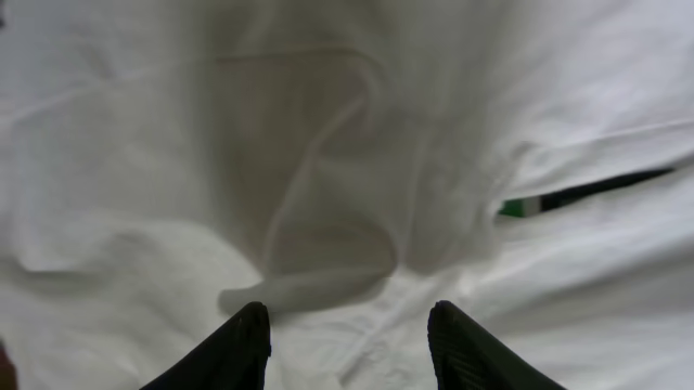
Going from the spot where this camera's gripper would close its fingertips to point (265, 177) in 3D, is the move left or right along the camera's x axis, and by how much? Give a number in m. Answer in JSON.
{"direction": "left", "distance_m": 0.031}

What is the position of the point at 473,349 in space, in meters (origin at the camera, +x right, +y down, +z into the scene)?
(0.023, 0.029, 0.066)

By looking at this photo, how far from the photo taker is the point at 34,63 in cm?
13.2

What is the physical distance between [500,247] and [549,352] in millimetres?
49

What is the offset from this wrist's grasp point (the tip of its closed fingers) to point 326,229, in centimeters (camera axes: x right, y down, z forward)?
(-0.8, -2.1, 3.9)

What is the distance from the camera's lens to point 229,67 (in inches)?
4.87

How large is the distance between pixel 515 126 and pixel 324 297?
0.309ft

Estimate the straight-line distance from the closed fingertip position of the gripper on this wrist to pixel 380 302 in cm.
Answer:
4.6

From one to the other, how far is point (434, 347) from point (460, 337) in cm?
2.2

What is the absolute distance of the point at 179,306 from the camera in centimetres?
15.1

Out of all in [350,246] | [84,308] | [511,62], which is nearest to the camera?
[511,62]

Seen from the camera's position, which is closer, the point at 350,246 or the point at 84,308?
the point at 350,246

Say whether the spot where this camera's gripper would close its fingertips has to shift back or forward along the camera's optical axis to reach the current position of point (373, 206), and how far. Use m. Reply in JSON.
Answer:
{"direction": "forward", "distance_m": 0.035}

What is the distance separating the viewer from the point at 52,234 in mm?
149

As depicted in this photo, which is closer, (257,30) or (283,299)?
(257,30)

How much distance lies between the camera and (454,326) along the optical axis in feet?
0.25

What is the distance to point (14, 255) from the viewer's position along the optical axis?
15.4 cm

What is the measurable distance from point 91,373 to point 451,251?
0.18m

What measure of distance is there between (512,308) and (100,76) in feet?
0.58

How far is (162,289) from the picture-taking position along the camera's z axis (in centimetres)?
15.0

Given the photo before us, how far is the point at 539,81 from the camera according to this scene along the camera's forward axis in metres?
0.11

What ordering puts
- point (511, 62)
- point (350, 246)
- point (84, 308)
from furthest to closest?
point (84, 308) > point (350, 246) > point (511, 62)

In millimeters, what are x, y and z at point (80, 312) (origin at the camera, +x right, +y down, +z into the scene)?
(-122, 53, 158)

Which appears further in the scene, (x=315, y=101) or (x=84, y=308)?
(x=84, y=308)

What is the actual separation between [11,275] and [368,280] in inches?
6.33

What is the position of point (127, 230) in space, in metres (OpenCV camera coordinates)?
(-0.092, 0.015, 0.145)

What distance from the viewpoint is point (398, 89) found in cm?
11.9
